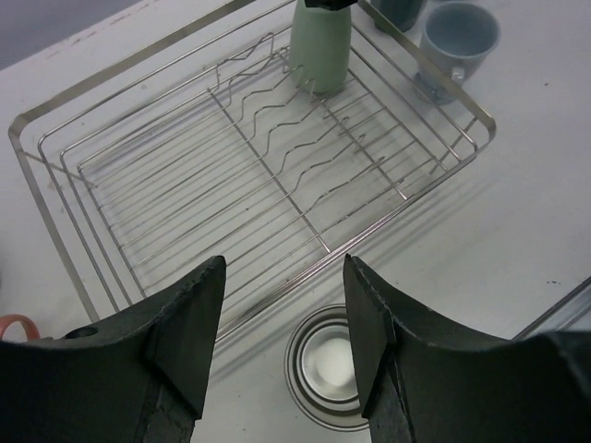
1. How far back from the lens is the spot at <553, 172>?
about 44.1 centimetres
2. Please estimate how far the spot at <147, 209> lies from the spot at <324, 274>.
about 23.3 centimetres
3. Which one is closer up, the spot at <147, 209> or the spot at <131, 384>?
the spot at <131, 384>
4. Which is the closer of the two, the spot at <114, 53> or the spot at <442, 23>?
the spot at <442, 23>
5. Estimate how far from the lens the spot at <214, 398> is.
about 37.0 centimetres
